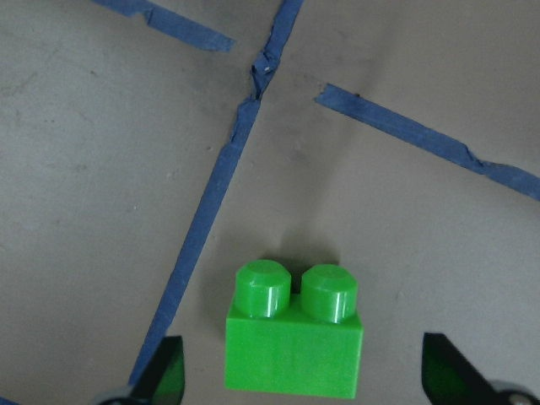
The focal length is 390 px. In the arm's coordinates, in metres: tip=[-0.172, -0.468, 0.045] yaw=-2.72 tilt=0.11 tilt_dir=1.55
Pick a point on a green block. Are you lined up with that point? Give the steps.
Green block: pixel (293, 343)
Where the gripper would land: (300, 323)
Error right in the image ≈ -0.003 m
Error up in the image ≈ -0.010 m
Image right, in the arm's axes = (cos(yaw), sin(yaw)) = (cos(-2.72), sin(-2.72)) = (-0.912, -0.409)
Image up, in the arm's axes = (-sin(yaw), cos(yaw)) = (0.409, -0.912)
Move = error right × image right + error up × image up = -0.003 × (-0.912, -0.409) + (-0.010) × (0.409, -0.912) = (-0.001, 0.010) m
Target = tip + move = (-0.172, -0.468) + (-0.001, 0.010) = (-0.173, -0.458) m
Distance to move = √((-0.001)² + 0.010²) = 0.010 m
Lined up (within 0.02 m)? 0.010 < 0.02, so yes
